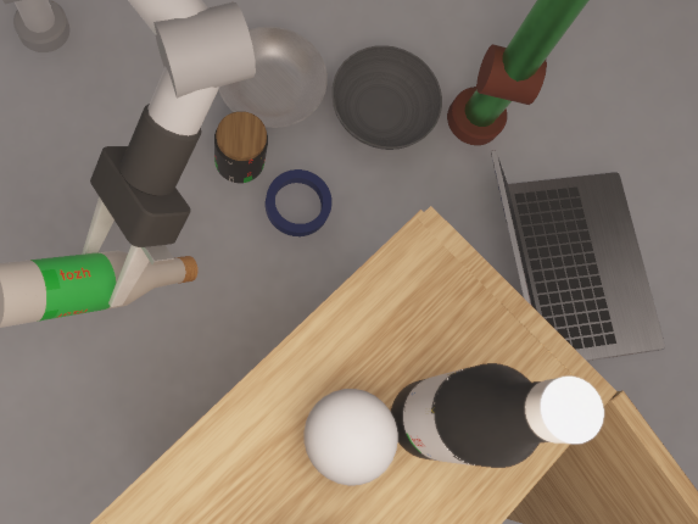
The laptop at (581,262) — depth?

About 46.5 in.

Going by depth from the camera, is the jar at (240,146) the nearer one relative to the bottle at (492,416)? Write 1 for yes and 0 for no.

0

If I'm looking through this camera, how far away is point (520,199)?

About 46.8 in.

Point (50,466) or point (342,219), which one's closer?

Point (50,466).

